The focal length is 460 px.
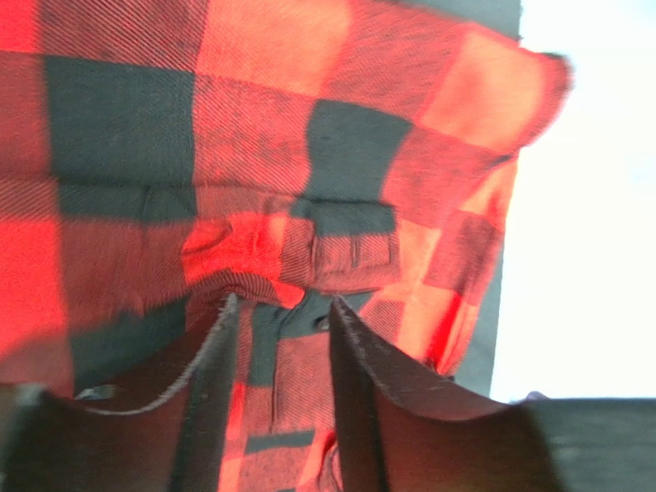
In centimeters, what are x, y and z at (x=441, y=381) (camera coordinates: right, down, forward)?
(2.0, 2.5, 8.6)

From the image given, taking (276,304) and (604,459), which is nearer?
(604,459)

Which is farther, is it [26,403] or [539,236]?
[539,236]

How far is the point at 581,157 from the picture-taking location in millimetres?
246

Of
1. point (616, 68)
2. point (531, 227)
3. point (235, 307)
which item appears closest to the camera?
point (235, 307)

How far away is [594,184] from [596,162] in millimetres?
15

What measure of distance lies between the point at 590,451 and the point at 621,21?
23.2 cm

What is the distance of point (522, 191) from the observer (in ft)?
0.77

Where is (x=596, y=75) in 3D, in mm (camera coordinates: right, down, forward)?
(120, -76, 217)

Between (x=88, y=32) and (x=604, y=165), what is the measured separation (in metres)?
0.26

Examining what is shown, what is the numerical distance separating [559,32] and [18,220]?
0.669ft

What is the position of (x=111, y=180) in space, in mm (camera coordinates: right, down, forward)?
(-60, -18, 122)

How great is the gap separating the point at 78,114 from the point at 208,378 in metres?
0.08

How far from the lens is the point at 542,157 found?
22.8 centimetres

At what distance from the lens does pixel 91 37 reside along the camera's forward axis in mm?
105

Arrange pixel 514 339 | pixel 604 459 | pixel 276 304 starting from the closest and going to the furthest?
pixel 604 459 < pixel 276 304 < pixel 514 339

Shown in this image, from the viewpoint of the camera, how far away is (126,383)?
0.251 ft

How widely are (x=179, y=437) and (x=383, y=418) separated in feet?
0.10

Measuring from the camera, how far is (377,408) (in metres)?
0.07

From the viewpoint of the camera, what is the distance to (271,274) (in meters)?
0.16

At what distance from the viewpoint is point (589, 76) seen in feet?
0.70

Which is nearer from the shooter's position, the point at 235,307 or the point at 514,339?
the point at 235,307

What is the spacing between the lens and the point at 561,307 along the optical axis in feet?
1.07
